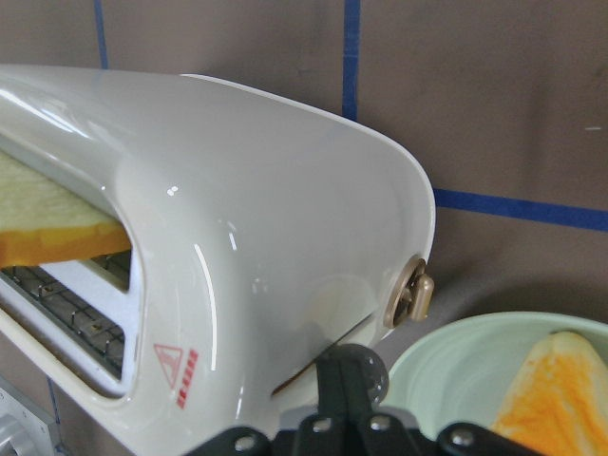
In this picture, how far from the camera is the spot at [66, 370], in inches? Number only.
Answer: 7.4
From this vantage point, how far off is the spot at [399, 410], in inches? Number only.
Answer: 5.0
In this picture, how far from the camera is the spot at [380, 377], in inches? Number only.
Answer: 6.1
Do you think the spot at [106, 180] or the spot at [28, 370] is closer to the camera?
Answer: spot at [106, 180]
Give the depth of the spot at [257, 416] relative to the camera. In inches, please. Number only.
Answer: 5.6
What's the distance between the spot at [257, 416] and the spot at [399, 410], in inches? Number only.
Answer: 1.8
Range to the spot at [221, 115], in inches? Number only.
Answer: 7.2
